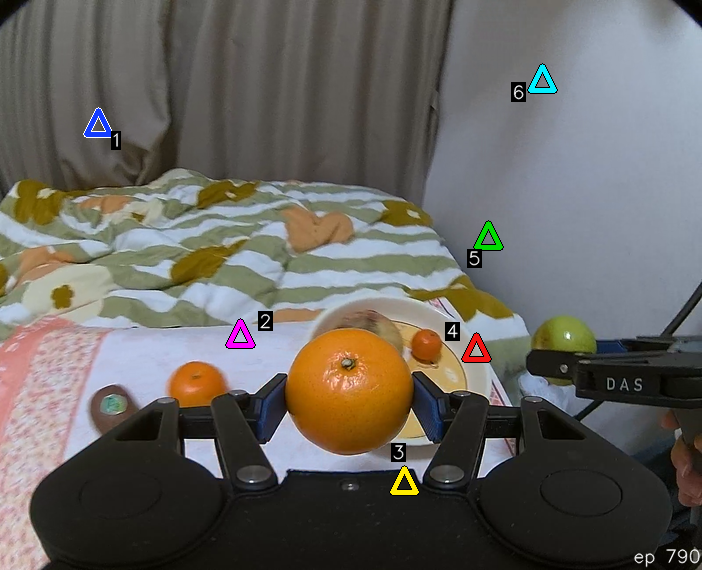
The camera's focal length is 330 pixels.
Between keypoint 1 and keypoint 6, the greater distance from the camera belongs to keypoint 1.
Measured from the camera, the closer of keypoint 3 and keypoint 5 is keypoint 3.
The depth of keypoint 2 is 37.6 cm.
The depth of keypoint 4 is 35.9 cm.
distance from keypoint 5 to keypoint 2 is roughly 88.3 cm
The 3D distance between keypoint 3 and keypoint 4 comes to 32.8 cm.
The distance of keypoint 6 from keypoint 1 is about 155.9 cm.
